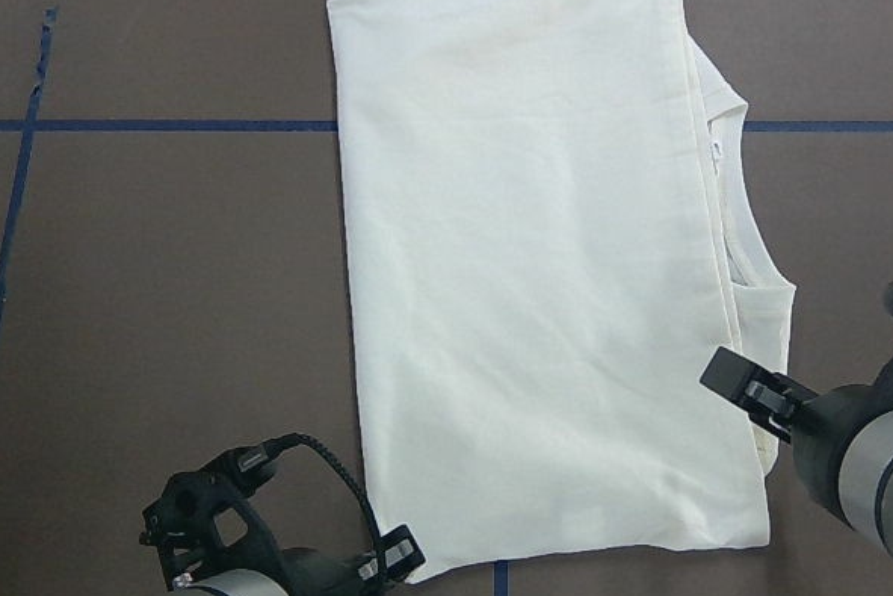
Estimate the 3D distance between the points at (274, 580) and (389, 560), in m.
0.088
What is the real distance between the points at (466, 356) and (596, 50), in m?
0.298
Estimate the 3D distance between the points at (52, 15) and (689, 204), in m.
0.582
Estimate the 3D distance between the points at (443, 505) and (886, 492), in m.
0.361
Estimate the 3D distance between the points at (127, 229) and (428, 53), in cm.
28.5
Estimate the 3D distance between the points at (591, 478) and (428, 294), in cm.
19.2
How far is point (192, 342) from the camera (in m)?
0.828
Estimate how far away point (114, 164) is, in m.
0.887
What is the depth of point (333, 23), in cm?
92.3
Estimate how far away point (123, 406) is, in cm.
81.1
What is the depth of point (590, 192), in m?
0.874
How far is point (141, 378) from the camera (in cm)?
82.0
